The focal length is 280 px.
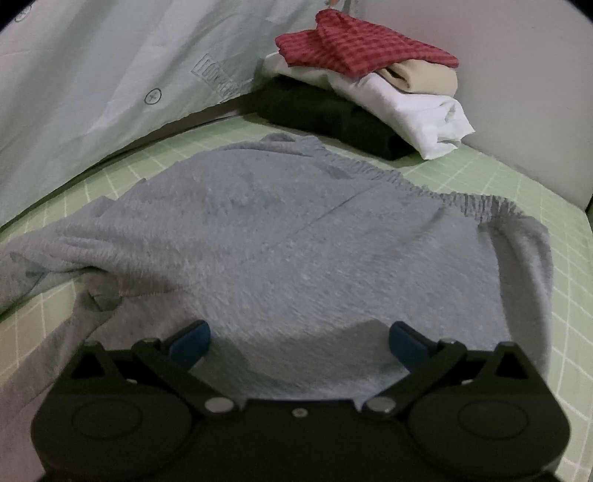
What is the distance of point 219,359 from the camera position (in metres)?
0.129

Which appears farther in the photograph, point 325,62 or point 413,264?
point 325,62

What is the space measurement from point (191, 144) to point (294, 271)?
1.098ft

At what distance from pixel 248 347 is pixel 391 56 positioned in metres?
0.366

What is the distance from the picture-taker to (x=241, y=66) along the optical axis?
38.9 cm

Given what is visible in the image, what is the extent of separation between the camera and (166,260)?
0.174 metres

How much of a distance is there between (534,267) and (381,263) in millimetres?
128

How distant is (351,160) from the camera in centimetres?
28.9

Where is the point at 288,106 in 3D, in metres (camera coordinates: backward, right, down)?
(-0.399, -0.022, -0.242)

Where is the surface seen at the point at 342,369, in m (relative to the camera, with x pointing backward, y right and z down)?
(-0.127, 0.020, 0.056)

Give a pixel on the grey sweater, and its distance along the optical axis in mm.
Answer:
(297,241), 195 mm

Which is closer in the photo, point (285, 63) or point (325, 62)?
point (325, 62)

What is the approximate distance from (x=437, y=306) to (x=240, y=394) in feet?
0.415

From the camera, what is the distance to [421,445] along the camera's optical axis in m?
0.039

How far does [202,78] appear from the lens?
34.8 centimetres

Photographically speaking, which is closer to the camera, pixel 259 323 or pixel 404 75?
pixel 259 323

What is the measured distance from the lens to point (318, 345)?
13.7cm

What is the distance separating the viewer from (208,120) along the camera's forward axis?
0.472 metres
